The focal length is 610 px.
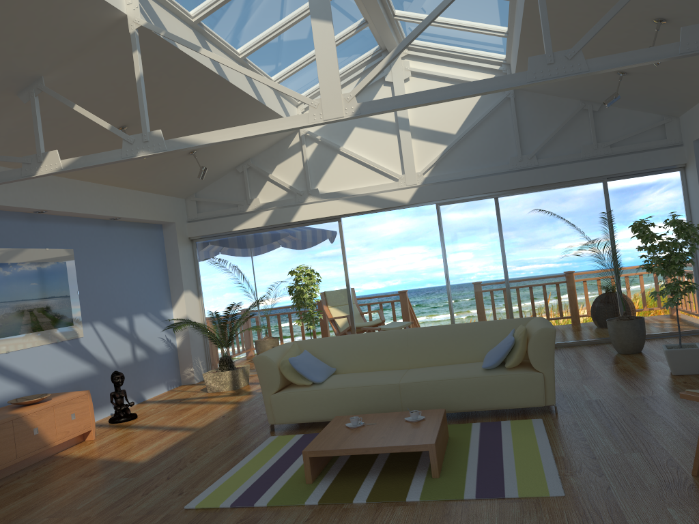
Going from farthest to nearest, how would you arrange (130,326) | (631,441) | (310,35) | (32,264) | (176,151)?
1. (130,326)
2. (310,35)
3. (32,264)
4. (176,151)
5. (631,441)

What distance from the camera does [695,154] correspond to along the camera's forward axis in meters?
6.73

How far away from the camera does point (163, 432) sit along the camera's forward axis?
5505 millimetres

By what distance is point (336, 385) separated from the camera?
4882 millimetres

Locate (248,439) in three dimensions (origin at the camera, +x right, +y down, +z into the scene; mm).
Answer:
(-812, 1434, 4881)

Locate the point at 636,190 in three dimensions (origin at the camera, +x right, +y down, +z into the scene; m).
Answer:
(3.44, -0.86, 7.26)

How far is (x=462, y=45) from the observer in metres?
7.36

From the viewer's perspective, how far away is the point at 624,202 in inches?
287

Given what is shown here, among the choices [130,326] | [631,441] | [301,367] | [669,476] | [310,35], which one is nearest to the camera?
[669,476]

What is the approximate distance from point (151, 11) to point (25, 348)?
325 cm

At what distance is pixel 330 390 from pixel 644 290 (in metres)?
4.46

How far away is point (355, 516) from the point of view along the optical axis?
309cm

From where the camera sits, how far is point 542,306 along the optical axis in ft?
24.5

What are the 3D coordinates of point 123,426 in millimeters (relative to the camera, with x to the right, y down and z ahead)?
(-2244, 1633, 6020)

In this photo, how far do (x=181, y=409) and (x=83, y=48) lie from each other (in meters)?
3.79

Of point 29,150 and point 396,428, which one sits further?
point 29,150

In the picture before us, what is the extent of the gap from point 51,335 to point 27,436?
1360 mm

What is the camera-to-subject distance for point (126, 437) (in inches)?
217

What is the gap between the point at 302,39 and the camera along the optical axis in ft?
21.7

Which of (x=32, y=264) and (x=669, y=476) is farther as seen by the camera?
(x=32, y=264)

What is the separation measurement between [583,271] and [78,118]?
5.78m

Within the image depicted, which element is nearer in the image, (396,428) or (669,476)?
(669,476)

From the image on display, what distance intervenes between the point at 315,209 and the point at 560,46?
364cm
